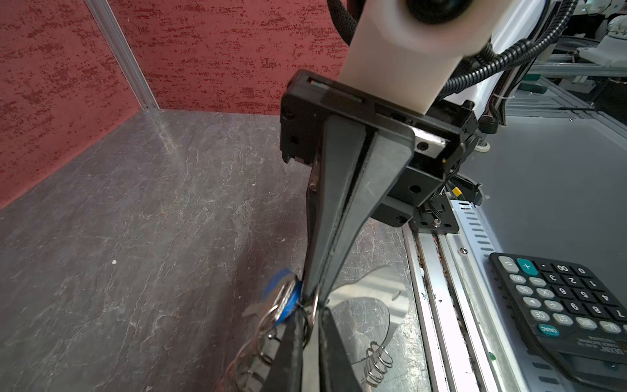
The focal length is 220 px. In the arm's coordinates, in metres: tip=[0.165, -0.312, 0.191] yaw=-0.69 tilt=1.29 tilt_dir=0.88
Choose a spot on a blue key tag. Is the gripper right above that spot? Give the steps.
Blue key tag: at (288, 298)
Spot straight below the gripper: (311, 318)
Error right in the picture ≈ -0.010 m
Error up in the picture ≈ 0.006 m
Picture right, in the arm's axes = (cos(yaw), sin(yaw)) = (cos(-0.69), sin(-0.69)) = (0.771, -0.637)
Picture up, in the arm's axes = (-sin(yaw), cos(yaw)) = (0.637, 0.771)
Move = error right * picture right + error up * picture up = -0.010 * (0.771, -0.637) + 0.006 * (0.637, 0.771) = (-0.004, 0.011) m
New position = tip + move = (0.165, -0.312) + (-0.004, 0.011) = (0.161, -0.301) m
Length of the move = sqrt((-0.004)^2 + 0.011^2) = 0.012 m
Lined up (within 0.02 m)? 0.012 < 0.02, so yes
